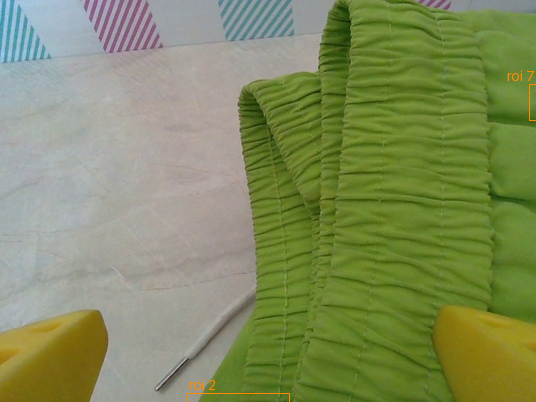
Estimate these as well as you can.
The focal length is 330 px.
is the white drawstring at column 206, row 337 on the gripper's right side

No

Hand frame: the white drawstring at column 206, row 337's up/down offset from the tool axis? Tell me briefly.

That's 0.07 metres down, gripper frame.

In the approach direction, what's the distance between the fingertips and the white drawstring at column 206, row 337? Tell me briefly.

That'd be 0.06 metres.

